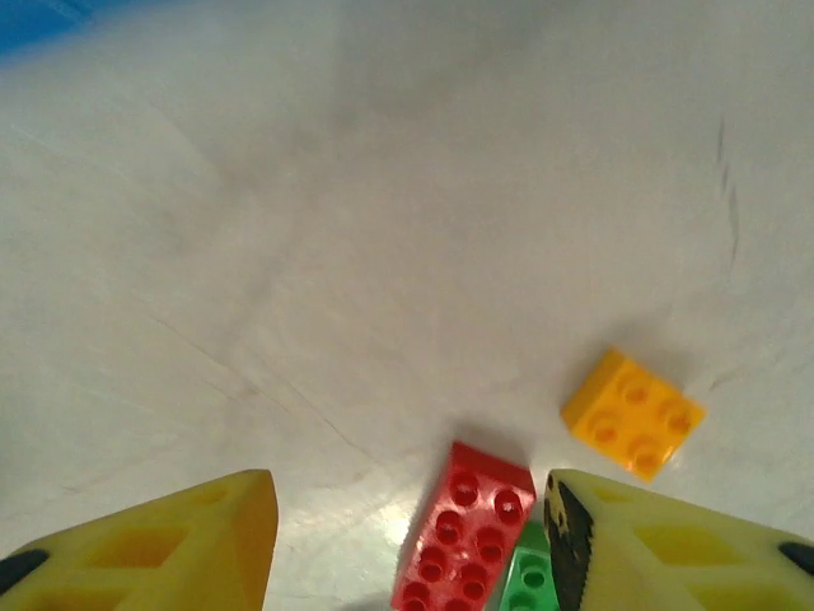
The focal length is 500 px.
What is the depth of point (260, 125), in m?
0.181
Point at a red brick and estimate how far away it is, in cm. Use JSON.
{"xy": [464, 535], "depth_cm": 17.6}
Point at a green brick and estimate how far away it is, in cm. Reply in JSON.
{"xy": [528, 586], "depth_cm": 17.6}
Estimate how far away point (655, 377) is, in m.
0.179
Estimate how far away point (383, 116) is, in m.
0.176
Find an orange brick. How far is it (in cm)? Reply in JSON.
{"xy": [632, 414], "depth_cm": 16.4}
